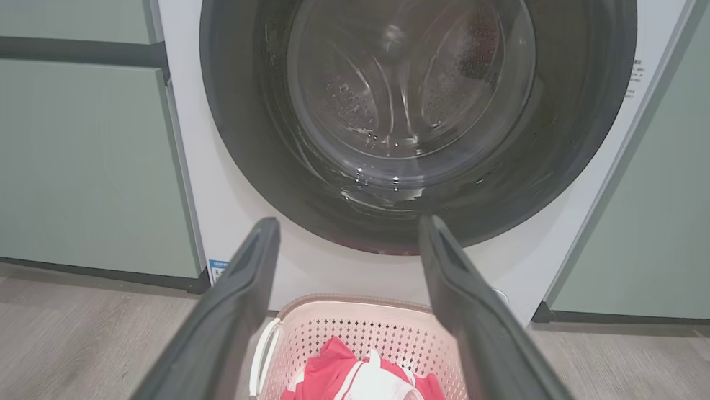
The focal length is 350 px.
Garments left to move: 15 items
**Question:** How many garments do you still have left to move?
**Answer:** There are 15 items left to move.

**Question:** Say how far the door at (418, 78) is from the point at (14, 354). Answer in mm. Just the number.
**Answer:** 846

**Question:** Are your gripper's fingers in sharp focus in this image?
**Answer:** No, the gripper fingers look blurry.

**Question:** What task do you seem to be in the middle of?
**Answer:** It looks like a laundry task, moving clothes between a basket and a washing machine.

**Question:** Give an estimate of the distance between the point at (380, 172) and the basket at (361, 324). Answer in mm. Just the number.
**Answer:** 262

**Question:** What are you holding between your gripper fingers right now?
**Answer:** Nothing, the gripper is empty.

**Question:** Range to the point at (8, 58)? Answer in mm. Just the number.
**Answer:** 476

